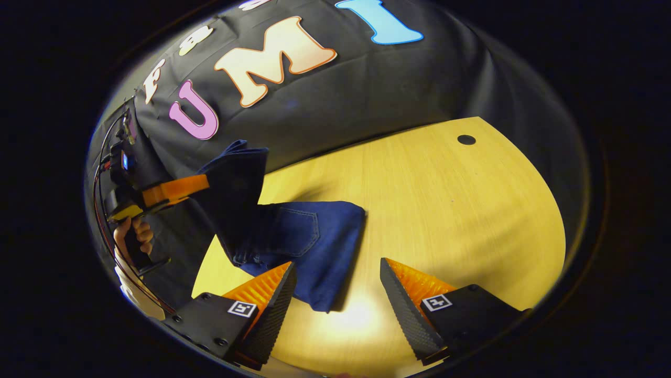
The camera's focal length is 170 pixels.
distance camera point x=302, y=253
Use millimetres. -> 299 mm
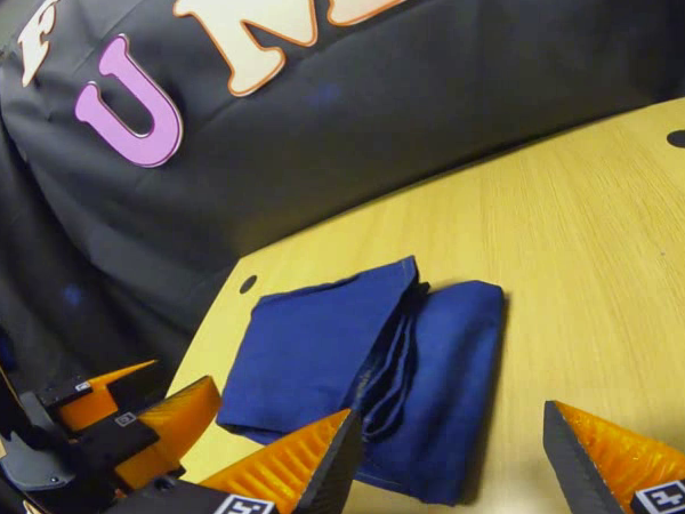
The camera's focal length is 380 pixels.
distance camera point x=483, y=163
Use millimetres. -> 567 mm
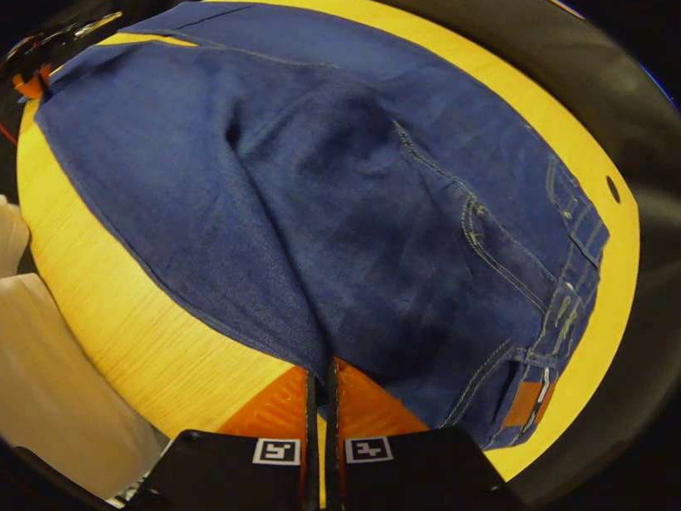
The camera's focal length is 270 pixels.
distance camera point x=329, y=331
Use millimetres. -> 141 mm
